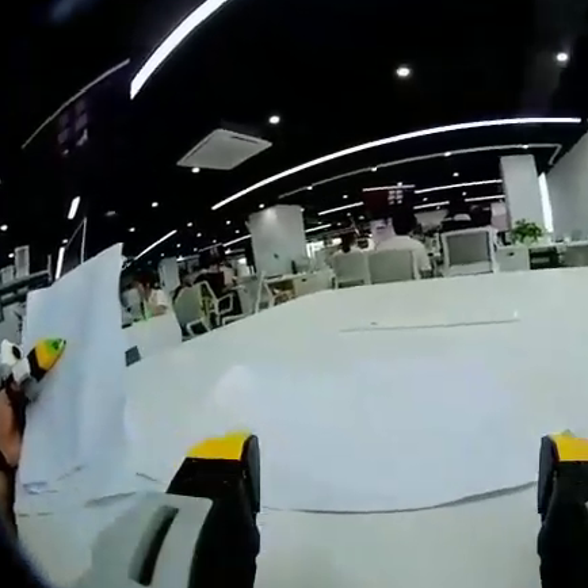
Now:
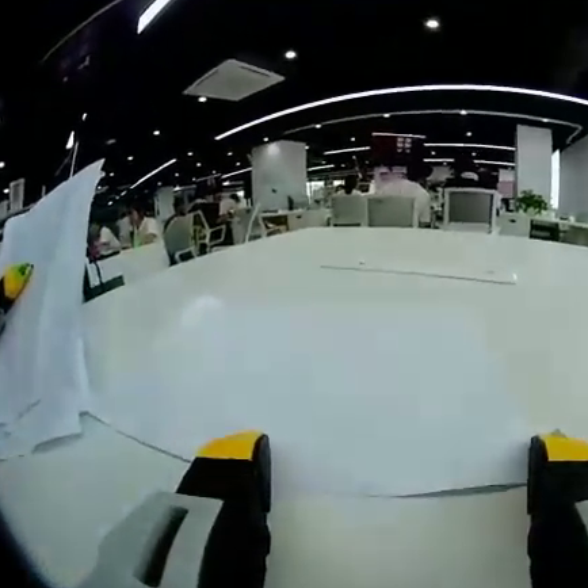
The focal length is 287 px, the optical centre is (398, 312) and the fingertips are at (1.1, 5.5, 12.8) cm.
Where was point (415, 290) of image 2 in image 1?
[425, 341]
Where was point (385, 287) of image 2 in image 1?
[397, 342]
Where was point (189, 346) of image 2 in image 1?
[219, 412]
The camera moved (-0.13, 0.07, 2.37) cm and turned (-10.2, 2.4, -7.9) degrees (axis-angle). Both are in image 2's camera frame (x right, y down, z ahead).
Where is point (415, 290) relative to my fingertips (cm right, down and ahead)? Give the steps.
Match in image 1: (425, 341)
Lens distortion: small
Corrected for the turn = (425, 341) rotated by (10.2, -2.4, 7.9) degrees = (412, 293)
Shift in x = 412 - 415 = -3 px, too small to triangulate
Estimated depth ≈ 33.4 cm
Right of the camera = (x - centre x) * depth / focal length = (415 - 398) * 33.4 / 287 = 2.0 cm
Down from the camera = (y - centre y) * depth / focal length = (290 - 312) * 33.4 / 287 = -2.6 cm
Offset = (right, down, depth) - fingertips = (2.0, -2.6, 33.4) - (1.1, 5.5, 12.8) = (0.9, -8.1, 20.6) cm
Would closing now pinch that exact spot? no
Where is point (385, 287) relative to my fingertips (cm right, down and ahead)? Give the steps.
Match in image 1: (397, 342)
Lens distortion: small
Corrected for the turn = (397, 342) rotated by (10.2, -2.4, 7.9) degrees = (384, 290)
Shift in y = 290 - 287 = 3 px, too small to triangulate
Estimated depth ≈ 34.6 cm
Right of the camera = (x - centre x) * depth / focal length = (385 - 398) * 34.6 / 287 = -1.6 cm
Down from the camera = (y - centre y) * depth / focal length = (287 - 312) * 34.6 / 287 = -3.0 cm
Offset = (right, down, depth) - fingertips = (-1.6, -3.0, 34.6) - (1.1, 5.5, 12.8) = (-2.7, -8.5, 21.8) cm
Would closing now pinch that exact spot? no
